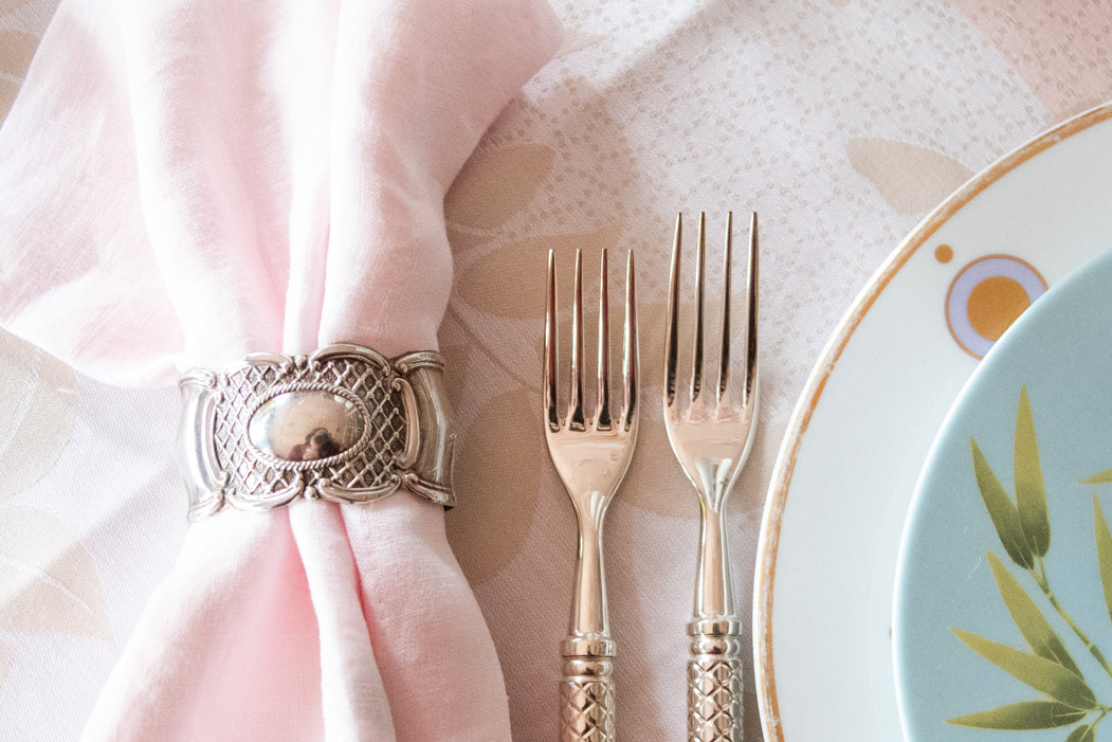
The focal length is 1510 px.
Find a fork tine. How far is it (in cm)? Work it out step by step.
Pixel: (673, 319)
Endpoints: (668, 404), (680, 214)
Size in the image = √((680 − 668)² + (404 − 214)²) = 190 px
Actual size ≈ 4.6 cm
Depth = focal length × actual size / size in the image = 1510 × 4.6 / 190 = 36.6 cm
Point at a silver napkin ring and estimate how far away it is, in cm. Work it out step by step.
Pixel: (316, 429)
Endpoints: (182, 439), (451, 418)
Size in the image = √((451 − 182)² + (439 − 418)²) = 270 px
Actual size ≈ 6.0 cm
Depth = focal length × actual size / size in the image = 1510 × 6.0 / 270 = 33.6 cm
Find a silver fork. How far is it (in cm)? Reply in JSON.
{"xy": [716, 657], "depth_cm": 35.3}
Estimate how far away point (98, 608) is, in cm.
38.0
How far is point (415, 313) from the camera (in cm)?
35.2
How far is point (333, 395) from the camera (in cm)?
33.5
